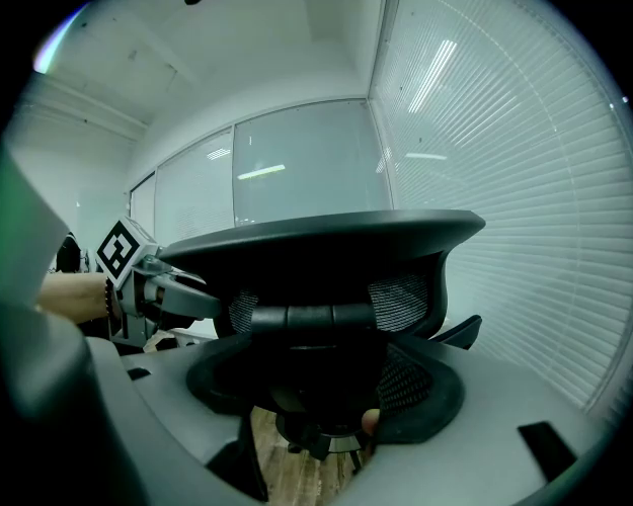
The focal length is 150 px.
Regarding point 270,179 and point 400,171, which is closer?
point 400,171

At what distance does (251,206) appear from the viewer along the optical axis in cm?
115.9

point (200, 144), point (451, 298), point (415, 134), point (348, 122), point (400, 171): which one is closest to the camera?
point (451, 298)

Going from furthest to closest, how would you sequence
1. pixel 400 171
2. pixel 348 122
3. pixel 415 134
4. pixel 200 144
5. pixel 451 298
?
pixel 200 144 > pixel 348 122 > pixel 400 171 > pixel 415 134 > pixel 451 298

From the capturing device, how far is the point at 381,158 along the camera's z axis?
3.374 ft

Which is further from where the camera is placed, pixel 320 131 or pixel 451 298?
pixel 320 131

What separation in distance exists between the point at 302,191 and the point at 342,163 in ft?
1.25

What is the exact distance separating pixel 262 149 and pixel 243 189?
0.39m

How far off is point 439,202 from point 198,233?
1783 millimetres

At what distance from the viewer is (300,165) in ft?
3.61

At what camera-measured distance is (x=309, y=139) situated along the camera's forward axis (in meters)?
1.08

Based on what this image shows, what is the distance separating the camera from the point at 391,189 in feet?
3.31

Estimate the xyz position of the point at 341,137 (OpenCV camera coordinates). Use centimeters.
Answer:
(20.0, -93.4, 105.0)

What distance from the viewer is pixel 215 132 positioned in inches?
45.57

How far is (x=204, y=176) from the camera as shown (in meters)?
1.20

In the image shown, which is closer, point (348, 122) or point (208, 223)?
point (348, 122)

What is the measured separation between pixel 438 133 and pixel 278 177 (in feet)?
3.50

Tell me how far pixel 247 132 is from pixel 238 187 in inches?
22.24

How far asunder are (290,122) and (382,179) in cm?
92.8

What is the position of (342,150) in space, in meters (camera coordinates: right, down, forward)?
(0.203, -0.805, 1.057)

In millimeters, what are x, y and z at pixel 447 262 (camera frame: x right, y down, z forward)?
(548, 40, 524)

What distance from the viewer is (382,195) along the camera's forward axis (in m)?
1.05

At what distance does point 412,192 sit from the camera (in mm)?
739
